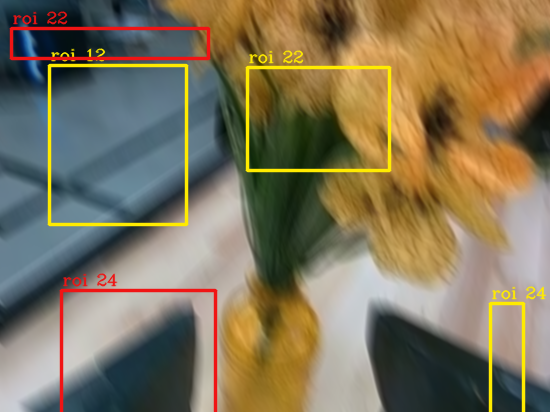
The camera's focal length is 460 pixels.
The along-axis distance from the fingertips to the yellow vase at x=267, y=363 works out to 13.3 centimetres.
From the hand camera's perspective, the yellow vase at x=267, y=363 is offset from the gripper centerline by 9.8 centimetres down.
